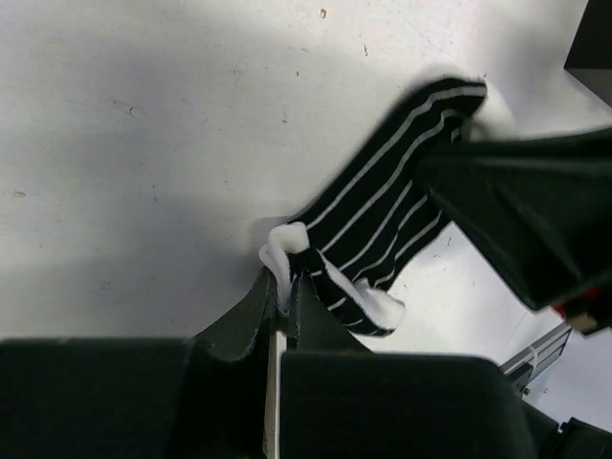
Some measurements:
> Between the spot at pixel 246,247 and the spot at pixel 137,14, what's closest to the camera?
The spot at pixel 137,14, by the look of it.
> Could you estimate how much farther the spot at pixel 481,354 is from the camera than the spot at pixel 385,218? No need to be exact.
The gap is 8 in.
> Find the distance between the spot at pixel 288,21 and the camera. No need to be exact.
It's roughly 5 in from the lens.
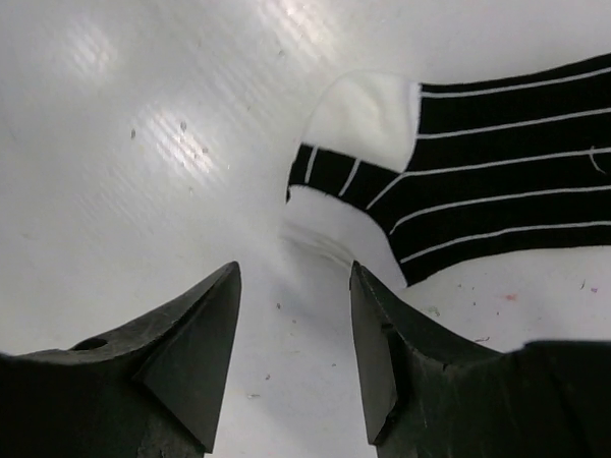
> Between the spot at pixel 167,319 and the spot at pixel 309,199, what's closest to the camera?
The spot at pixel 167,319, by the look of it.
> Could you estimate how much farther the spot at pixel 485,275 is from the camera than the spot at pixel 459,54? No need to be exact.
The gap is 1 in.
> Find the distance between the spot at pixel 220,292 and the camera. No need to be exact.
It's roughly 5 in from the lens.
